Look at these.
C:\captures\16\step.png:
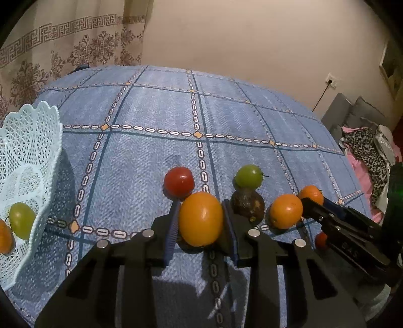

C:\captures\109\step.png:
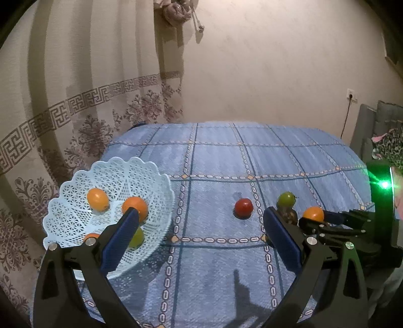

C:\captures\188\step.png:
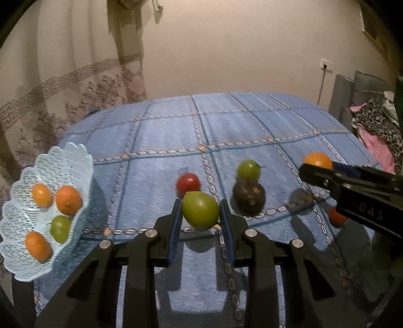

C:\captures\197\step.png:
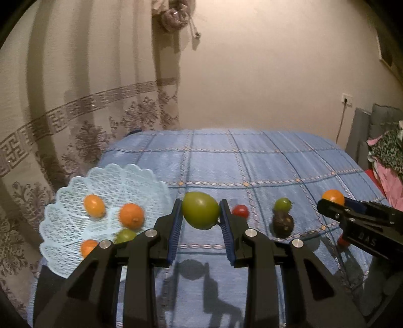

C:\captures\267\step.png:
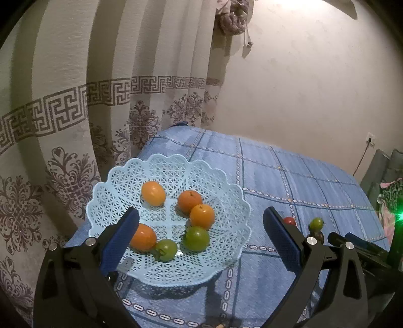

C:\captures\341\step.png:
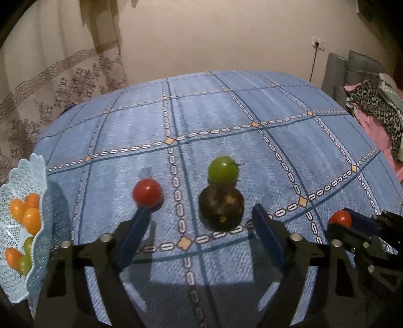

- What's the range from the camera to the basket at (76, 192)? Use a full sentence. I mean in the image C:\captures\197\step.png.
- The distance from the camera to the basket at (76, 192) comes out to 212 mm.
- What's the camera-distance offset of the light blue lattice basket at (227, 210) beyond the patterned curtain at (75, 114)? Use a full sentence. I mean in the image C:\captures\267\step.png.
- The front-to-back separation from the patterned curtain at (75, 114) back to the light blue lattice basket at (227, 210) is 86 mm.
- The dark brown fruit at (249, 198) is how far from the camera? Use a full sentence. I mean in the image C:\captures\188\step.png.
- The camera sees the dark brown fruit at (249, 198) at a depth of 150 mm.
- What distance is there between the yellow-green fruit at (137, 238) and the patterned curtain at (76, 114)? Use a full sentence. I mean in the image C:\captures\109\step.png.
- The estimated distance from the patterned curtain at (76, 114) to the yellow-green fruit at (137, 238) is 380 mm.
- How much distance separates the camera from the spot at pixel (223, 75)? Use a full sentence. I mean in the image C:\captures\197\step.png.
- Along the camera's viewing axis, the spot at pixel (223, 75) is 944 mm out.
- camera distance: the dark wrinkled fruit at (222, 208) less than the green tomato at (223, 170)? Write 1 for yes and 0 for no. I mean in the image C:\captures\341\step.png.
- 1
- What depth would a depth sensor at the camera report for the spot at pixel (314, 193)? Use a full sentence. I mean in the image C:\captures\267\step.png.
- From the lens, the spot at pixel (314, 193) is about 327 mm away.
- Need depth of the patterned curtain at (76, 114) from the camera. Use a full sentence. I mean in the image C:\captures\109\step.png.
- The range from the camera to the patterned curtain at (76, 114) is 308 mm.
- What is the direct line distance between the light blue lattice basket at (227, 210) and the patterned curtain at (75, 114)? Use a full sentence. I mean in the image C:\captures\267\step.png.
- The vector from the light blue lattice basket at (227, 210) to the patterned curtain at (75, 114) has a length of 255 mm.
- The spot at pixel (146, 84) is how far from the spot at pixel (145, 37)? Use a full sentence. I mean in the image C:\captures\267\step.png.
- The spot at pixel (145, 37) and the spot at pixel (146, 84) sit about 136 mm from each other.
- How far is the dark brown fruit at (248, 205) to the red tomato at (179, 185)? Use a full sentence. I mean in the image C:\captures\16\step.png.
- The vector from the dark brown fruit at (248, 205) to the red tomato at (179, 185) has a length of 64 mm.
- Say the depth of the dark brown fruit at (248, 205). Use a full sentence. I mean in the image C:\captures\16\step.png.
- Along the camera's viewing axis, the dark brown fruit at (248, 205) is 130 mm out.
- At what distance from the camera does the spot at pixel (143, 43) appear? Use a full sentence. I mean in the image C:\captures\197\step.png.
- The camera sees the spot at pixel (143, 43) at a depth of 494 mm.
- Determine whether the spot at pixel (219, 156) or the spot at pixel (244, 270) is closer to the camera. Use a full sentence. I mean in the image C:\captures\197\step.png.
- The nearer to the camera, of the spot at pixel (219, 156) and the spot at pixel (244, 270), is the spot at pixel (244, 270).
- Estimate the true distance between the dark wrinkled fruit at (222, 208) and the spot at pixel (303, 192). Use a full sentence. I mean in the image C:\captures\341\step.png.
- The distance separating the dark wrinkled fruit at (222, 208) and the spot at pixel (303, 192) is roughly 101 mm.
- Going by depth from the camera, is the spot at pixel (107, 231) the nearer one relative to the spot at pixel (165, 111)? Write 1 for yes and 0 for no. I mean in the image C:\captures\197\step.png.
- 1
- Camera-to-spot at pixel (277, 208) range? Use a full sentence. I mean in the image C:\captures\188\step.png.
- As far as I can tell, the spot at pixel (277, 208) is 162 mm from the camera.
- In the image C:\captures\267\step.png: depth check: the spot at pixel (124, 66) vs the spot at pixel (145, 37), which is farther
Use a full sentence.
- Between the spot at pixel (124, 66) and the spot at pixel (145, 37), the object deeper in the scene is the spot at pixel (145, 37).
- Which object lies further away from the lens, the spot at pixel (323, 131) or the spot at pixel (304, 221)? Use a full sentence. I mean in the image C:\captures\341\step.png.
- Of the two, the spot at pixel (323, 131) and the spot at pixel (304, 221), the farther is the spot at pixel (323, 131).
